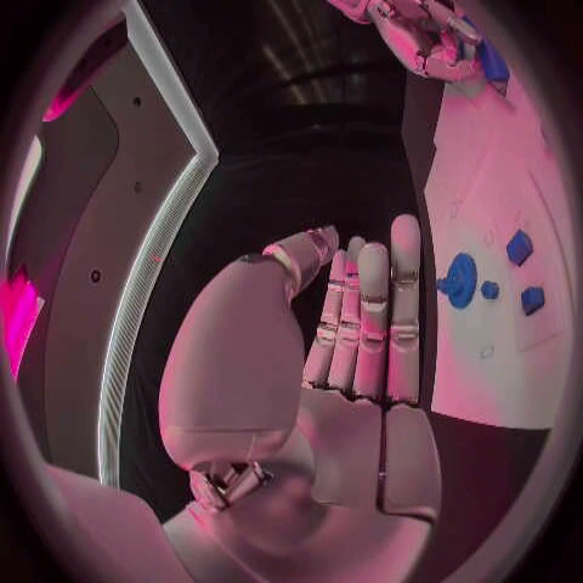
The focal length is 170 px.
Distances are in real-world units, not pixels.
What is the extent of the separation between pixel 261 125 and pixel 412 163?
1228 mm

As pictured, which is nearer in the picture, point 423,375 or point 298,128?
point 423,375

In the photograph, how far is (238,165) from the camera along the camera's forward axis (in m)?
1.168

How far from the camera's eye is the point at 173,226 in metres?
1.171

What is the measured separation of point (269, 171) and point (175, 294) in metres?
0.922

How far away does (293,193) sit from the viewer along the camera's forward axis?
832mm

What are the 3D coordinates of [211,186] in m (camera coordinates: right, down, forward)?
(-0.713, -0.742, 1.230)

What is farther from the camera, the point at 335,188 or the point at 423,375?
the point at 335,188

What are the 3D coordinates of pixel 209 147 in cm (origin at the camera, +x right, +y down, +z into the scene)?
(-80.0, -110.7, 122.1)

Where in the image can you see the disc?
(460, 278)

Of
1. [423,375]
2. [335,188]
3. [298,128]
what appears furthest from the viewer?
[298,128]

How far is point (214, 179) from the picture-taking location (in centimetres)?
126.4

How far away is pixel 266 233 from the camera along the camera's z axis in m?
0.804

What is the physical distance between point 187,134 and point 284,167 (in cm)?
107.1

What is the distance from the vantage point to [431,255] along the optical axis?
257mm

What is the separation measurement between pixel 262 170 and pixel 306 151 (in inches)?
12.53

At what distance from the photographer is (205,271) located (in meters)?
0.895

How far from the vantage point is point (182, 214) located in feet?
4.010
